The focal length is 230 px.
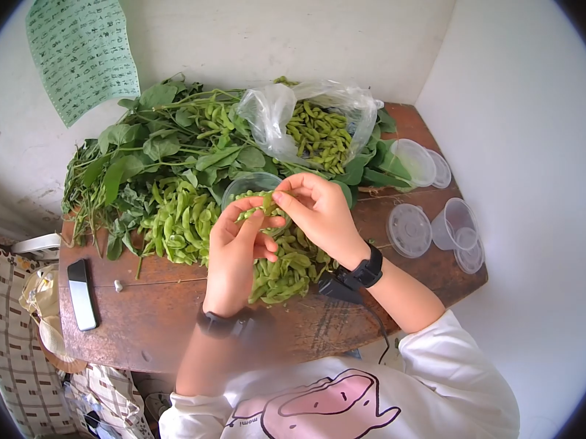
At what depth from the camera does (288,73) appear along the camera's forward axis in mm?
463

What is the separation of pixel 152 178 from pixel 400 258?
55.7 centimetres

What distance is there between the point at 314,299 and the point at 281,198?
0.200 meters

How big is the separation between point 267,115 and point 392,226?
32.3cm

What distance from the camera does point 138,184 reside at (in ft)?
1.213

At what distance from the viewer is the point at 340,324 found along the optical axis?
1.196 ft

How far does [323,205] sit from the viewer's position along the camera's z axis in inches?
10.41

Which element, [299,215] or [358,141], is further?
[358,141]

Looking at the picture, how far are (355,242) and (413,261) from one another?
0.245 m

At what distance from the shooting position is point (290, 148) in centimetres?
37.2

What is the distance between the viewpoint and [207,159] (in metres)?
0.362

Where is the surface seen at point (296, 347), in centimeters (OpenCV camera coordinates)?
(0.7, 21.9, 34.0)

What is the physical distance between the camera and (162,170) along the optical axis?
41.9 cm

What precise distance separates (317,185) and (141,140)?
1.156ft

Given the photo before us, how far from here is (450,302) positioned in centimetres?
38.9

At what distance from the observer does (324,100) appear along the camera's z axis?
1.549ft

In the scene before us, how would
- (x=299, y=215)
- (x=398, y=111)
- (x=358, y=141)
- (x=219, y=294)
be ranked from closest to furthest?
(x=219, y=294), (x=299, y=215), (x=358, y=141), (x=398, y=111)

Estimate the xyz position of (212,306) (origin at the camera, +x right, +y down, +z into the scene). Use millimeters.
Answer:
(-94, 102, 237)

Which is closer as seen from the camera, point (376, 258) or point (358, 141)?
point (376, 258)

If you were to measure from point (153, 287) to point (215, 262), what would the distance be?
22.2 cm

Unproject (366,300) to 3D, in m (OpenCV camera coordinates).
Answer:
(0.107, 0.117, 0.297)

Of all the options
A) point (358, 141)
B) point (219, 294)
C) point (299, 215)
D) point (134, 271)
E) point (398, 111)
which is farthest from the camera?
point (398, 111)
